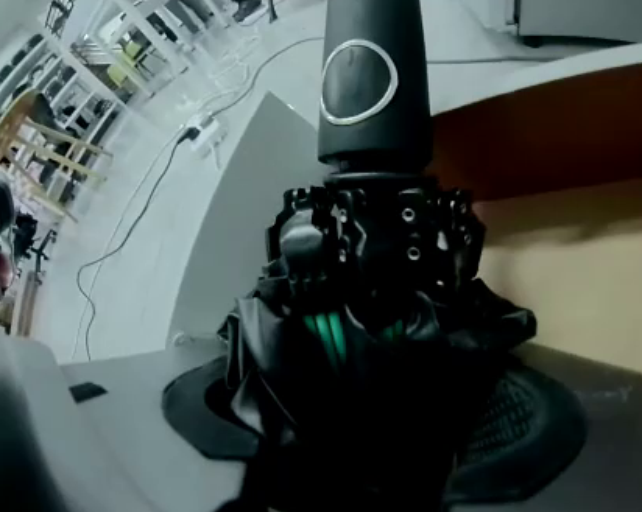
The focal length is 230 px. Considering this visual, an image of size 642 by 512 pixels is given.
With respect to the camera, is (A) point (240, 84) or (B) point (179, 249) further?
(A) point (240, 84)

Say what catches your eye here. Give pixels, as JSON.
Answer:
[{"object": "rounded black handle", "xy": [370, 52]}]

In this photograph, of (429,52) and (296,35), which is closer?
(429,52)

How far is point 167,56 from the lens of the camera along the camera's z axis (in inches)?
45.95

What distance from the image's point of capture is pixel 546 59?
18.7 centimetres

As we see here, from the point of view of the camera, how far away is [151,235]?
1.738 feet

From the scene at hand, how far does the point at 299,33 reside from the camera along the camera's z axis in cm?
59.7

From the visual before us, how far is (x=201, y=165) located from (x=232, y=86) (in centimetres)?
34.9

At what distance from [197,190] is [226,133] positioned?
0.16 metres

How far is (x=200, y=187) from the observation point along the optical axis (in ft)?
1.59

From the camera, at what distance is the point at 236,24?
49.79 inches

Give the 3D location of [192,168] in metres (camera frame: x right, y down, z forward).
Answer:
(-0.325, -0.202, 0.534)

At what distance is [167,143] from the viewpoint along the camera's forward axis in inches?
28.12

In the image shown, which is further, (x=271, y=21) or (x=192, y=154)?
(x=271, y=21)

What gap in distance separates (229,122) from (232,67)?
0.46m

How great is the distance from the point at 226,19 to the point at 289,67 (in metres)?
2.06

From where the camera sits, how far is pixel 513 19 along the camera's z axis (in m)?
0.17

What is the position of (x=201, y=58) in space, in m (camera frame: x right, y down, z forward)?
(-0.863, -1.250, 1.180)
